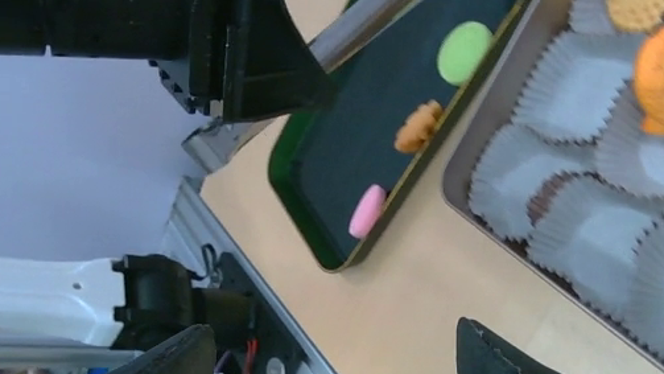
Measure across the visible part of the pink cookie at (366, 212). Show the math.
Physical size ≈ 4.4 cm
Opposite edges: (355, 237), (380, 186)
Apparent size = sqrt((380 - 355)^2 + (237 - 186)^2) = 57 px
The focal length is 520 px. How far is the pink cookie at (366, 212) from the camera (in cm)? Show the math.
Distance from the camera = focal length * physical size / apparent size = 520 * 4.4 / 57 = 40.1 cm
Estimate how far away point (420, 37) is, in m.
0.411
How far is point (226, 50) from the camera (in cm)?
24.4
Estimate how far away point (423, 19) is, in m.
0.410
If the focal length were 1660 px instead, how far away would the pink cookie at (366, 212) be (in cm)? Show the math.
Distance from the camera = focal length * physical size / apparent size = 1660 * 4.4 / 57 = 128.1 cm
